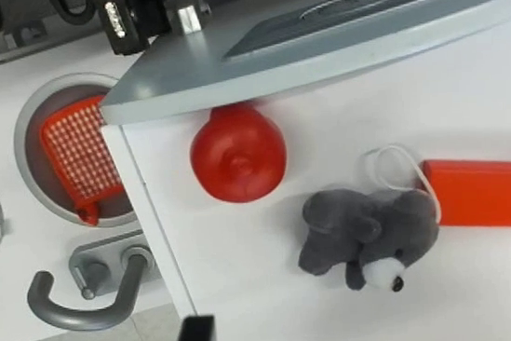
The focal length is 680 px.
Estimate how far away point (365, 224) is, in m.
0.301
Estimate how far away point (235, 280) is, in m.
0.352
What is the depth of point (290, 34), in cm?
31.1
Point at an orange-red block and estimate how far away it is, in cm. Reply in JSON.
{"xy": [491, 193], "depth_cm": 32.0}
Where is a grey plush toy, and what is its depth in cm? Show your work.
Pixel: (371, 230)
Opposite edges: (306, 239), (435, 241)
Apparent size = √((435 - 306)² + (241 - 239)²) = 129 px
Actual size ≈ 5.9 cm
Depth = focal length · actual size / apparent size = 680 · 5.9 / 129 = 31.1 cm
